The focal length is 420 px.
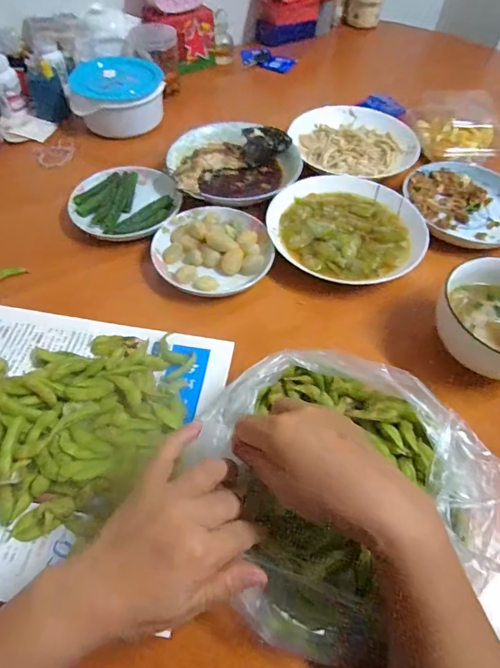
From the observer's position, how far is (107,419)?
15.25 inches

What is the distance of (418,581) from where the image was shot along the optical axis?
25.0 centimetres

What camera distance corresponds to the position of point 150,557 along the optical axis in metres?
0.28

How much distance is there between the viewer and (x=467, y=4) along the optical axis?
3.936 ft

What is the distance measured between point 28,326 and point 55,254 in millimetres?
166

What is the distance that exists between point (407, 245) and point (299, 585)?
0.42m

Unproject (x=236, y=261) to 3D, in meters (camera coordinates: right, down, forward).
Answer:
(-0.017, -0.092, 0.526)

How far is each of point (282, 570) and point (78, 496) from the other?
0.19m

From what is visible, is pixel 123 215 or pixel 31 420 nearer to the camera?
pixel 31 420

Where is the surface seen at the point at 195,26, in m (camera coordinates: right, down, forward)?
(-0.111, -0.618, 0.828)

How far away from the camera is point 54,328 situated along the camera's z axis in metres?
0.49

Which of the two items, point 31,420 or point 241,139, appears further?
point 241,139

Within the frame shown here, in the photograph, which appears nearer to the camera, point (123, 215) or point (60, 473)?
point (60, 473)

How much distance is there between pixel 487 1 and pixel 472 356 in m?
1.24

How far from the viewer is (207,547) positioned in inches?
11.20

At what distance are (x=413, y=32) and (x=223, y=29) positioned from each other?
498 mm

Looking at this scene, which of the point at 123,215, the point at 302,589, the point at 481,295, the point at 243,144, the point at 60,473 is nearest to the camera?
the point at 302,589

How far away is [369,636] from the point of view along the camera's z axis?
31.2 centimetres

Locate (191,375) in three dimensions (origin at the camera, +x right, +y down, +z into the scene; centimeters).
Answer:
(-6.4, 4.4, 45.4)

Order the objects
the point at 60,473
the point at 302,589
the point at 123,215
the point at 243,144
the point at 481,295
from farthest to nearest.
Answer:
the point at 243,144, the point at 123,215, the point at 481,295, the point at 60,473, the point at 302,589

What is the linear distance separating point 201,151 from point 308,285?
291mm

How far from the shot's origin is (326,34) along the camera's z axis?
1060 millimetres

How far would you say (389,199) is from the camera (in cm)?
60.8
